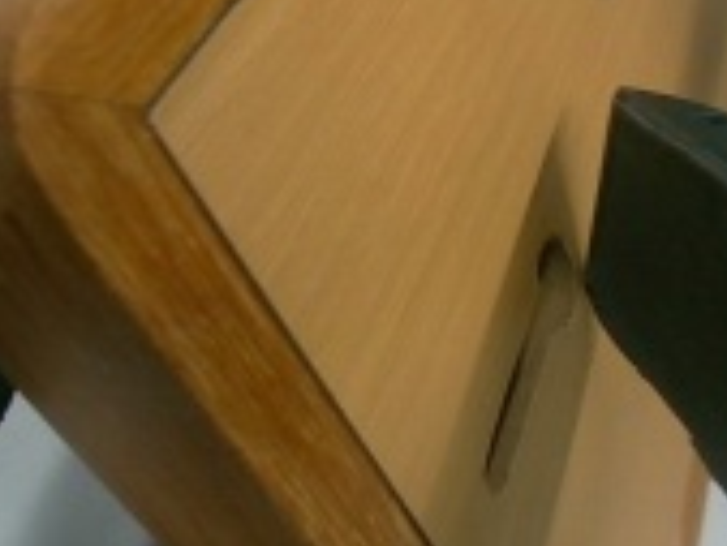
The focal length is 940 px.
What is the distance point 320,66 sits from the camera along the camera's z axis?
0.225ft

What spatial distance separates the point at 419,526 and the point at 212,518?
0.02m

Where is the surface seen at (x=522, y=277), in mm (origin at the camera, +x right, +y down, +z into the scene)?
(16, 0, 97)

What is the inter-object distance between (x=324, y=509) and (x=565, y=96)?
6.0cm

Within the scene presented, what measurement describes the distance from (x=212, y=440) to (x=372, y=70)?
0.104ft

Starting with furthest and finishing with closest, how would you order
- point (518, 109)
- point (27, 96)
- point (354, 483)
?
point (518, 109) > point (354, 483) > point (27, 96)

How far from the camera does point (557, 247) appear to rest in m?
0.11

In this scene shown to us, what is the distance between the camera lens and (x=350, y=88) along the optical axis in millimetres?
72

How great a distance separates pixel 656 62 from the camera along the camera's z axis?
147mm

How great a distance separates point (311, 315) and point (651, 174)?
0.150ft

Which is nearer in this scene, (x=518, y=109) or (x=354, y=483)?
(x=354, y=483)

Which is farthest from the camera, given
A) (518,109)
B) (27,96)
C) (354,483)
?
(518,109)

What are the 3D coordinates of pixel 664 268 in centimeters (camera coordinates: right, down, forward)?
(2.9, -0.1, 9.6)

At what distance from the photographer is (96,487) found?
12.8cm

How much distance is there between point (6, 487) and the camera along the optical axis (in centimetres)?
12.3

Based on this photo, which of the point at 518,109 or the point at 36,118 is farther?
the point at 518,109

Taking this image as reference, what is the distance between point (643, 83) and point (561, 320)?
5.0 centimetres

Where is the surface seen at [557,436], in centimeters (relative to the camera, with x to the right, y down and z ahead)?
(2.0, 1.7, 10.3)

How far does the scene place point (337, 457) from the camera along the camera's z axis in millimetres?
69

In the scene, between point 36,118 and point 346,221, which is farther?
point 346,221

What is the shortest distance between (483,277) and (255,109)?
35 mm

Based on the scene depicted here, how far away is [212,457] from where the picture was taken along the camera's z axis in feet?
0.21

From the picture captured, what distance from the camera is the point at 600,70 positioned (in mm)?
121
